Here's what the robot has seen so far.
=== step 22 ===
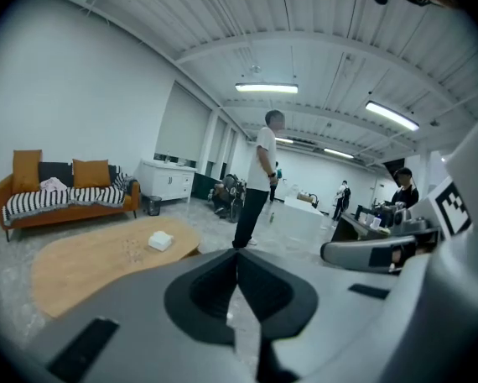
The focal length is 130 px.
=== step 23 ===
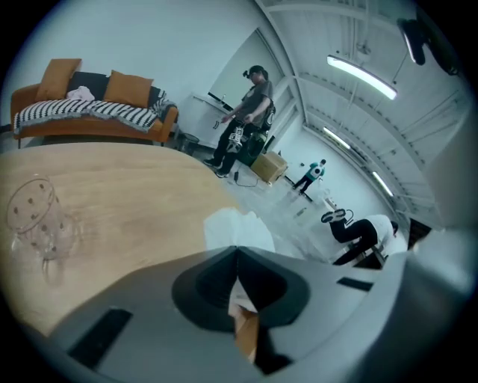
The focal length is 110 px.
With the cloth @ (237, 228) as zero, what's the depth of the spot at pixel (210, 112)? approximately 3.9 ft
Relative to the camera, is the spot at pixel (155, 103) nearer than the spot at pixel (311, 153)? yep
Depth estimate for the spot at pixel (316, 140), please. approximately 13.3 ft
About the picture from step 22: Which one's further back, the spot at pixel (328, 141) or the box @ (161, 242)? the spot at pixel (328, 141)
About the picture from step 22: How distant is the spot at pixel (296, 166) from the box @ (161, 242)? approximately 17.8 ft
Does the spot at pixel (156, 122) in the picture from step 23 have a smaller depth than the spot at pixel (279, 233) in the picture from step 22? yep
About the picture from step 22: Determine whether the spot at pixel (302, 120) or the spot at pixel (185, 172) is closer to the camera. the spot at pixel (185, 172)
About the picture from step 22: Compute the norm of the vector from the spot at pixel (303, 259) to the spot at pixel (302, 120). approximately 12.2 ft
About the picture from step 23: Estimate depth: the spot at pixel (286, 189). approximately 10.8 ft
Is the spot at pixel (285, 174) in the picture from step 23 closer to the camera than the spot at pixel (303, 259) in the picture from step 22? nope
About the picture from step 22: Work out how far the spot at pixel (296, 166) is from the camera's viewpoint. approximately 16.5 ft
